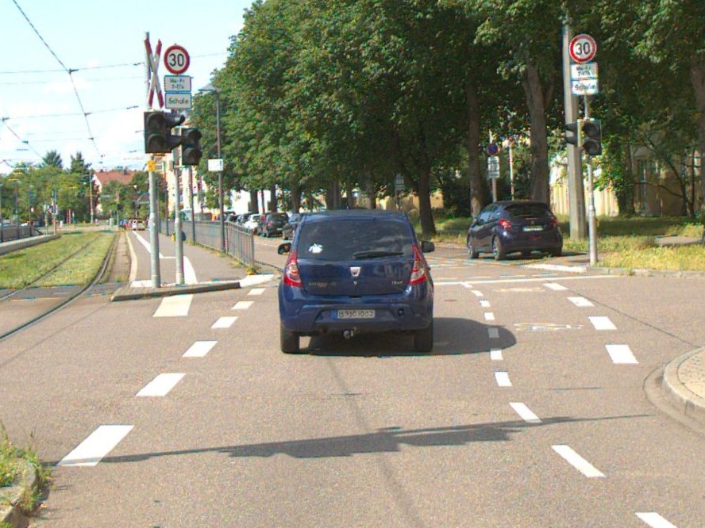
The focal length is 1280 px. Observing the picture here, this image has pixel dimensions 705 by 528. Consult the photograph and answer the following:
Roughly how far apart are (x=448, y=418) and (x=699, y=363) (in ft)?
11.4

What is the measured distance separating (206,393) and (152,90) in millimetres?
13088

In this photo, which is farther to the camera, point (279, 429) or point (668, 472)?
point (279, 429)

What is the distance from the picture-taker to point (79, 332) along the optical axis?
16.9 m

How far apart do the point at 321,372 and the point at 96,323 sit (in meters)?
6.51

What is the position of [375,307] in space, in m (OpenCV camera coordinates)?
(0.24, 0.43, 13.50)

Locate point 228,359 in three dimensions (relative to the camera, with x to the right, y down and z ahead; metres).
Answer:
(-1.32, 0.96, 13.66)

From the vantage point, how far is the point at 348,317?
534 inches

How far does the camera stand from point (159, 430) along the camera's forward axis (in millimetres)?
9214

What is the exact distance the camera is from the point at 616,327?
16078mm

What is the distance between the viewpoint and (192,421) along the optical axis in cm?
962

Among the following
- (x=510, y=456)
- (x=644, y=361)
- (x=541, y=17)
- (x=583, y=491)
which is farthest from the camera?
(x=541, y=17)

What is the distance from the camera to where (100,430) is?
9.21 meters

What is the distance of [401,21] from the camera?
38.9 metres

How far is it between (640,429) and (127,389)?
15.1ft

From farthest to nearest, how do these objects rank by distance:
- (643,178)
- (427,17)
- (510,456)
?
1. (643,178)
2. (427,17)
3. (510,456)

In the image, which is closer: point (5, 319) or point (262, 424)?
point (262, 424)

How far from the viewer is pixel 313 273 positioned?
13.6 metres

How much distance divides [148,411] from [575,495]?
398 centimetres

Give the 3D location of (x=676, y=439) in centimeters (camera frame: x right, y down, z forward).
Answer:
(221, 114, 880)

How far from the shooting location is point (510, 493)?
715 centimetres

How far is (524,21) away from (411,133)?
28256 millimetres

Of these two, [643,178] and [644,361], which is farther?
[643,178]
